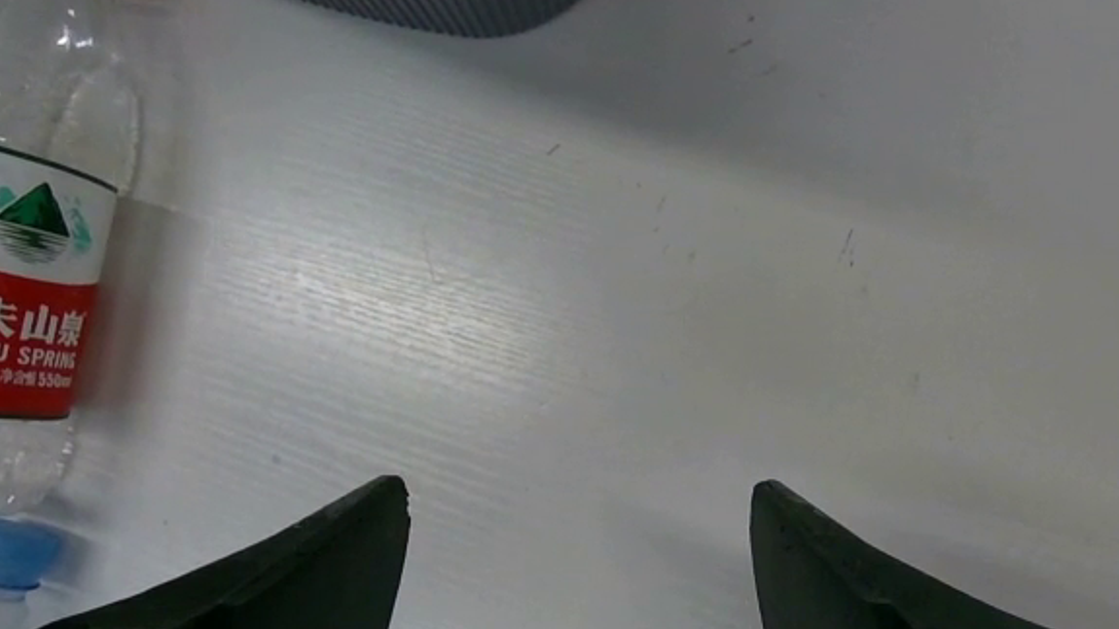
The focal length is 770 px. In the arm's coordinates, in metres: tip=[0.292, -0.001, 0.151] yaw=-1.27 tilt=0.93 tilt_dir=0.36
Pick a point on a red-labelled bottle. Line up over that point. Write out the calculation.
Red-labelled bottle: at (34, 267)
Where the gripper would land: (620, 470)
Offset right in the picture: about -0.199 m
Offset up in the picture: about 0.069 m
Picture right, in the arm's axes = (cos(yaw), sin(yaw)) = (cos(-1.27), sin(-1.27)) = (0.296, -0.955)
Picture up, in the arm's axes = (-sin(yaw), cos(yaw)) = (0.955, 0.296)
Move = offset right * picture right + offset up * picture up = -0.199 * (0.296, -0.955) + 0.069 * (0.955, 0.296) = (0.007, 0.210) m
New position = tip + move = (0.292, -0.001) + (0.007, 0.210) = (0.299, 0.209) m
Length of the move = sqrt(0.007^2 + 0.210^2) = 0.210 m
Lined up before the move (within 0.02 m)? 0.210 >= 0.02, so no
